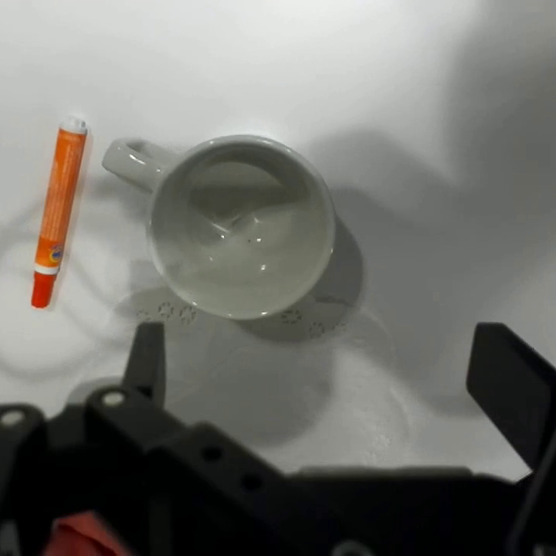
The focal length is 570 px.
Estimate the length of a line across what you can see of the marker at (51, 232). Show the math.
True size ≈ 13.3 cm
Endpoints: (37, 307), (75, 117)
Size in pixels = √((75 − 37)² + (307 − 117)²) = 194 px
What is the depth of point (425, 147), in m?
0.35
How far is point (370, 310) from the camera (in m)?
0.39
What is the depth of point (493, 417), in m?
0.15
